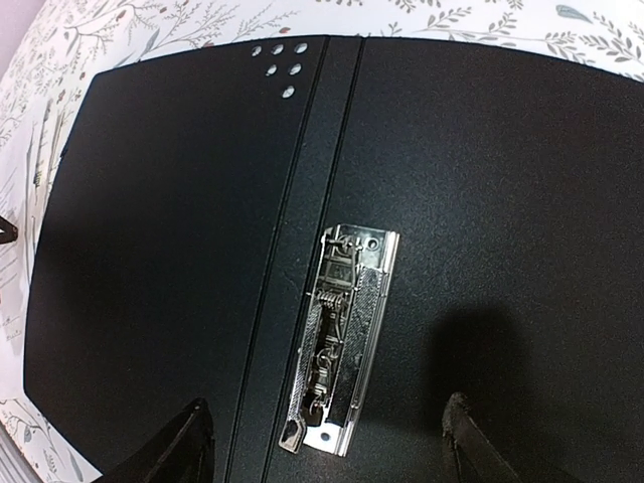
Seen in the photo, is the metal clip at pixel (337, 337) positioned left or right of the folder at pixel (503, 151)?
Left
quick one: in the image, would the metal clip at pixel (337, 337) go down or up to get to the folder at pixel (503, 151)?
Up
